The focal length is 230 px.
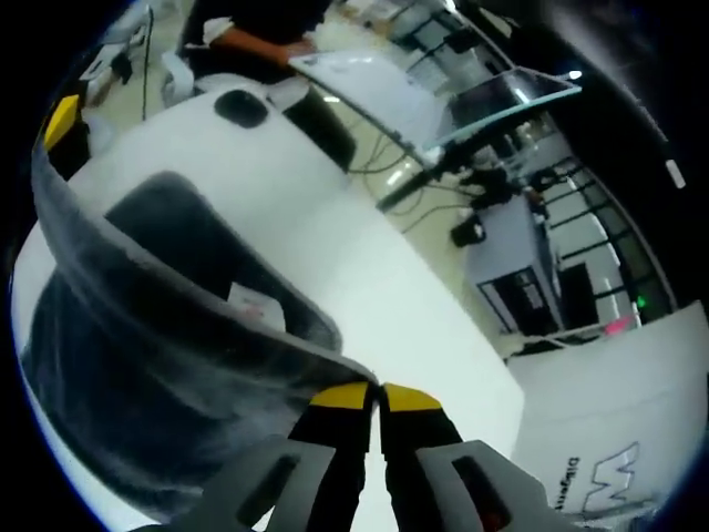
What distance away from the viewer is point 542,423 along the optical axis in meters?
1.532

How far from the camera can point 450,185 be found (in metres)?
2.649

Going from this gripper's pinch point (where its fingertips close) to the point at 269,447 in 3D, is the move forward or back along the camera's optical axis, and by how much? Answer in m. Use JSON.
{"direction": "back", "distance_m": 0.076}

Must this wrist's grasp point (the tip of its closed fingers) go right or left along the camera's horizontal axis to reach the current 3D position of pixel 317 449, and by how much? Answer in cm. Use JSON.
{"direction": "left", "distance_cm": 2.7}

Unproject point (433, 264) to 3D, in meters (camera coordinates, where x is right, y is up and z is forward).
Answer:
(0.550, 0.103, 1.948)

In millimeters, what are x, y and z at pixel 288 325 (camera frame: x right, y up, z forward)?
(-88, -53, 242)

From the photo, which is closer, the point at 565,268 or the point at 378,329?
the point at 378,329

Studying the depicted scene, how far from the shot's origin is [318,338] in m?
0.259

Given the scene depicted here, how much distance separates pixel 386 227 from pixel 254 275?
0.235 meters

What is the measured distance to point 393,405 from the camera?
0.295 feet

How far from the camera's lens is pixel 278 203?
27.7 centimetres

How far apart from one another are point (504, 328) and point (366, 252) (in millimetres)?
2598

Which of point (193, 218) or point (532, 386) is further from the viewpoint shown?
point (532, 386)

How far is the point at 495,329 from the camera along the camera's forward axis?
2.373 meters

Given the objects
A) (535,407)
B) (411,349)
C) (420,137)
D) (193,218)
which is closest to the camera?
(193,218)

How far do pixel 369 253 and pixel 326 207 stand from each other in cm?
9.3

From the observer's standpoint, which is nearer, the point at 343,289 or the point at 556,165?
the point at 343,289

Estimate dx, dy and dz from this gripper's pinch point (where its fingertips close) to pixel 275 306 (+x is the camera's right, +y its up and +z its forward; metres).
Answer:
(-0.107, 0.025, 0.099)

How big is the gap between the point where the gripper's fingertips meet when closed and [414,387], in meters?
0.244

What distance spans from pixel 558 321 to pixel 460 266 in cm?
126.6

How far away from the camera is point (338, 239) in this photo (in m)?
0.322

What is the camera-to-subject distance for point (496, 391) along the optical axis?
499mm

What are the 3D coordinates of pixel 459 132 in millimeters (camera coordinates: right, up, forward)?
(127, 203, 268)

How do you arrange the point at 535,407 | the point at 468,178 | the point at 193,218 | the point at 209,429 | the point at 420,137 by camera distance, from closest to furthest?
the point at 209,429, the point at 193,218, the point at 420,137, the point at 535,407, the point at 468,178

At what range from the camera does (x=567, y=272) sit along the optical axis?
281.4 centimetres

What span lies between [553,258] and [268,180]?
2.791 m

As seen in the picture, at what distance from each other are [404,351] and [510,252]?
1976 millimetres
